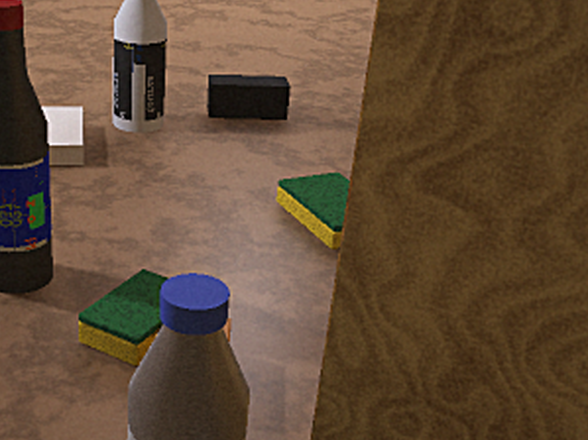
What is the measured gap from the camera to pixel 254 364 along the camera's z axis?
61.2cm

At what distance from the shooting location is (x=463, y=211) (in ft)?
1.112

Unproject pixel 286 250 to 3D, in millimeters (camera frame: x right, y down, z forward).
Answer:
(-10, 29, 777)

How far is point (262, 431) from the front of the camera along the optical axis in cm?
54.7

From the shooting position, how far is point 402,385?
0.382 metres

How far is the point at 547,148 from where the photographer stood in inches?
12.42

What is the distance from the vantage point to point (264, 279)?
724mm

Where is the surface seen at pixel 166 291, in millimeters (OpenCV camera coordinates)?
(-56, 31, 353)

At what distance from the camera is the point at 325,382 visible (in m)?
0.402

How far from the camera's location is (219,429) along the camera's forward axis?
1.181 ft

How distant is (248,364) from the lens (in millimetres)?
611
